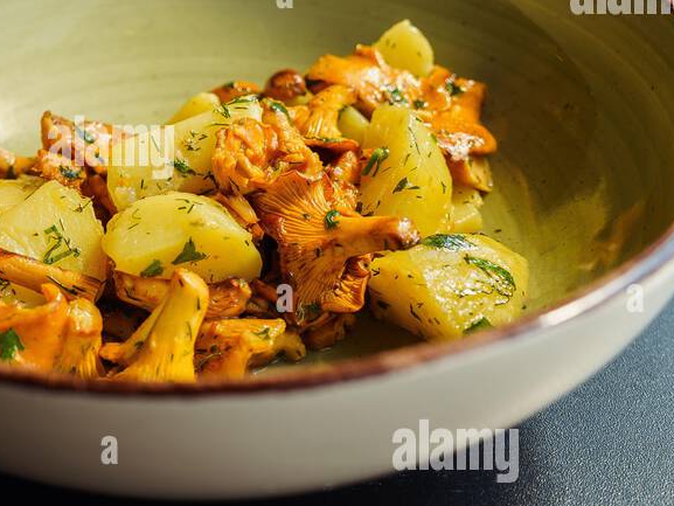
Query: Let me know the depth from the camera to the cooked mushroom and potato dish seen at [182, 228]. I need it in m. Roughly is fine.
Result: approximately 0.34 metres
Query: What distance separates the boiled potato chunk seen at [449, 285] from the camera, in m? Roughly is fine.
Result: approximately 0.33 metres
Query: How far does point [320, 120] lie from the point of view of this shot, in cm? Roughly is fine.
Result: approximately 38 centimetres
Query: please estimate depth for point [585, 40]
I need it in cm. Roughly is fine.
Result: approximately 38 centimetres
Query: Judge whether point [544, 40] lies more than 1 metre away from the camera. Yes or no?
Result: no
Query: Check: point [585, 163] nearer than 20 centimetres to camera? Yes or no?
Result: no
